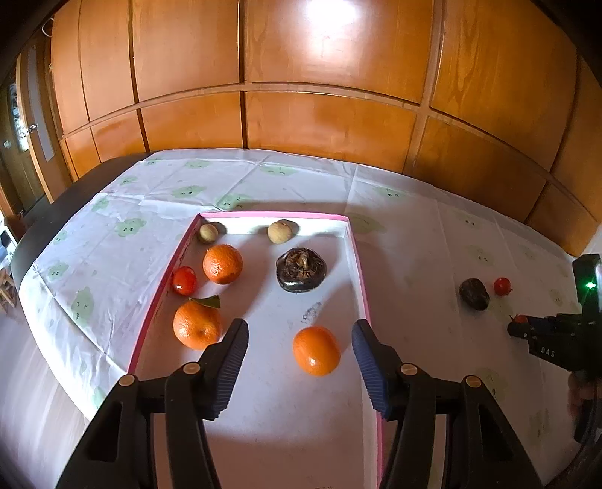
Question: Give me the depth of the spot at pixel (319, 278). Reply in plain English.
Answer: 21.5 cm or so.

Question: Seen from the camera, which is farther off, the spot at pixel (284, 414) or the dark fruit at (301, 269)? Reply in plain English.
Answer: The dark fruit at (301, 269) is the farther one.

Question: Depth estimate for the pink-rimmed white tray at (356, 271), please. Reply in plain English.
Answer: It's 21.3 cm away.

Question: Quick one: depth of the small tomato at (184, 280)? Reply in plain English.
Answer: Roughly 20.2 cm from the viewpoint.

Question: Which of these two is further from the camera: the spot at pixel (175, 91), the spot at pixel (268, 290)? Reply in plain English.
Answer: The spot at pixel (175, 91) is the farther one.

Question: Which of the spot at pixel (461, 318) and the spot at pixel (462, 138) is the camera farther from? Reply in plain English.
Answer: The spot at pixel (462, 138) is deeper.

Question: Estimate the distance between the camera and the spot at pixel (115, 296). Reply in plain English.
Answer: Close to 20.9 cm.

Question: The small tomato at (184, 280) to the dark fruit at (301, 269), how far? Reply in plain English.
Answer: The distance is about 11.3 cm.

